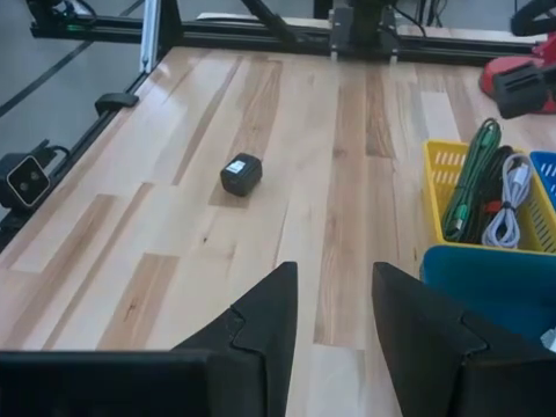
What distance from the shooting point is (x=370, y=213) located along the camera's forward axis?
1.358ft

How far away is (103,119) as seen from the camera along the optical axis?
0.55 meters

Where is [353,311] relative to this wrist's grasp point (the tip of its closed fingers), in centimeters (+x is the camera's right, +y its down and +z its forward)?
(5.1, 7.2, 22.3)

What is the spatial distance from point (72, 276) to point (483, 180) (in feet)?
1.35

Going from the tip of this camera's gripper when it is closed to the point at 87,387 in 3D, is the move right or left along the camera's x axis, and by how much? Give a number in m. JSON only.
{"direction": "left", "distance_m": 0.036}

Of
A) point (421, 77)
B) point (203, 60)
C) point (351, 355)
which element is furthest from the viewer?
point (203, 60)

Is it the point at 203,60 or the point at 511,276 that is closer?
the point at 511,276

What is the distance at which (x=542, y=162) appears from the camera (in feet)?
1.29

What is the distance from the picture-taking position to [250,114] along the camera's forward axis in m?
0.56

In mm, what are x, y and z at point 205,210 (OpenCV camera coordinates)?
(-79, 2, 422)

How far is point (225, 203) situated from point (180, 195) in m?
0.05

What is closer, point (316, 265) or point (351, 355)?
point (351, 355)

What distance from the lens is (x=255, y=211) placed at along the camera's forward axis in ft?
1.37

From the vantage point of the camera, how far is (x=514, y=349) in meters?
0.06

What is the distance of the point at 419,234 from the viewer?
39.1 centimetres

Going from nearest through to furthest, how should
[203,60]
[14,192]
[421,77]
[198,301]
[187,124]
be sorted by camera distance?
[198,301] → [14,192] → [187,124] → [421,77] → [203,60]

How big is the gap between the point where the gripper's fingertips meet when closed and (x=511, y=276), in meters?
0.27

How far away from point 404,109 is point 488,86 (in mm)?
154

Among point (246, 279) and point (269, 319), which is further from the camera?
point (246, 279)

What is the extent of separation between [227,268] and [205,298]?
3.6cm

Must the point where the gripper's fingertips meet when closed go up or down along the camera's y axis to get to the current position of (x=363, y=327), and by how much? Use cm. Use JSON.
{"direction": "down", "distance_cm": 8.3}

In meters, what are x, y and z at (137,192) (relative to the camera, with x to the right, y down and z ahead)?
(-0.160, -0.018, 0.443)

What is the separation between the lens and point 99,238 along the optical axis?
0.40m

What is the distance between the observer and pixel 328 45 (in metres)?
0.68

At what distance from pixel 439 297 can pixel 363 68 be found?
641 mm

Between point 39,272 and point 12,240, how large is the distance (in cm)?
6.1

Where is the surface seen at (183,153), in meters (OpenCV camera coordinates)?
(-0.120, -0.070, 0.493)
